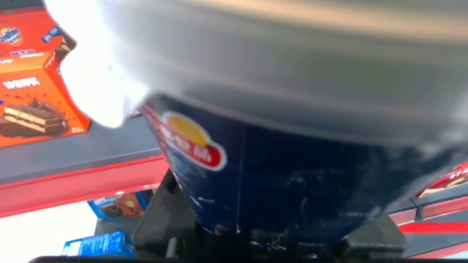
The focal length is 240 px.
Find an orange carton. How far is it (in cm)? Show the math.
Location: (41, 116)
Edge pixels: (31, 54), (45, 139)
Apparent size = sqrt((45 - 31)^2 + (139 - 54)^2) = 86 px
Physical size ≈ 10.2 cm
Depth = focal length * physical size / apparent size = 240 * 10.2 / 86 = 28.5 cm
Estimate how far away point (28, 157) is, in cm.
27.7
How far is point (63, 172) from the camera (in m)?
0.263
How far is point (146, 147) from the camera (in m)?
0.282
